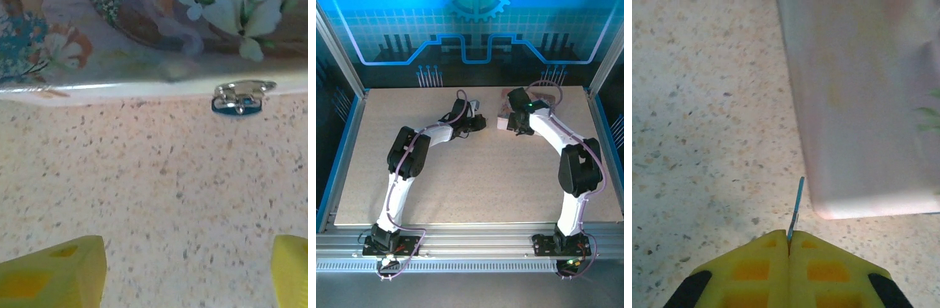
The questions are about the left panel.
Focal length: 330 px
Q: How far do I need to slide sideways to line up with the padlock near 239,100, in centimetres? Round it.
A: Right 2 centimetres.
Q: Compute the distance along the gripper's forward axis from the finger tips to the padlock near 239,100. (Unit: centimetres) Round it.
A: About 6 centimetres.
